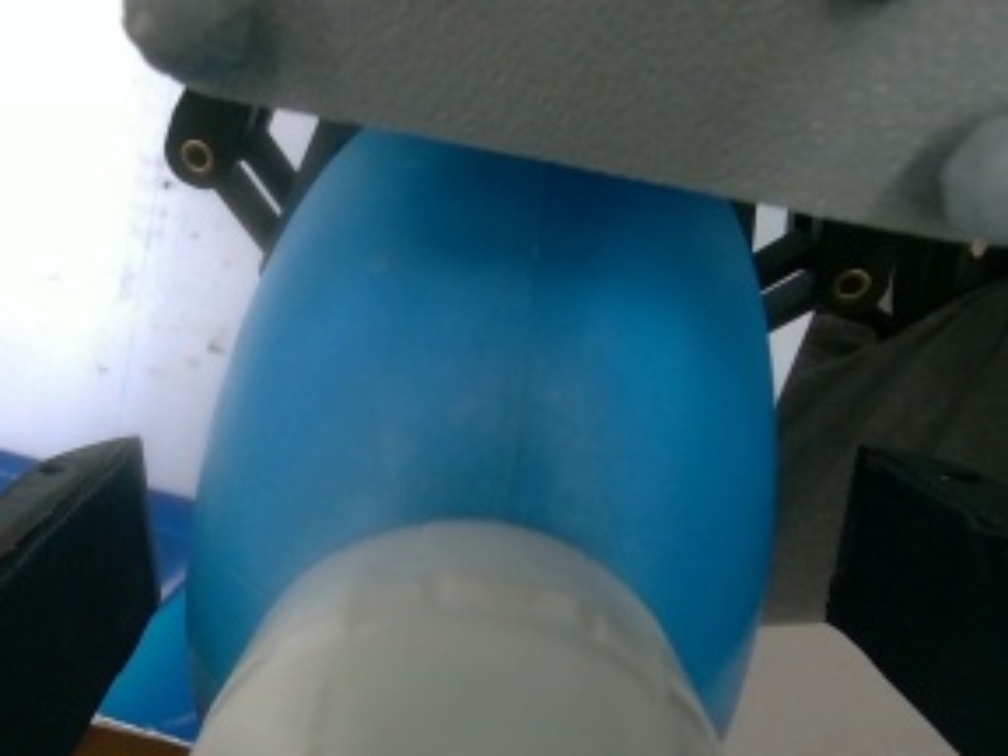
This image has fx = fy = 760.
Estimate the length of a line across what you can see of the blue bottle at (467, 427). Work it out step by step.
Actual span ≈ 6.1 cm
Opposite edges: (217, 419), (773, 438)
Apparent span = √((773 − 217)² + (438 − 419)²) = 556 px
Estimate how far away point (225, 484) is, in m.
0.081
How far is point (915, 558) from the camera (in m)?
0.079
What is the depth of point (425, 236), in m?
0.076
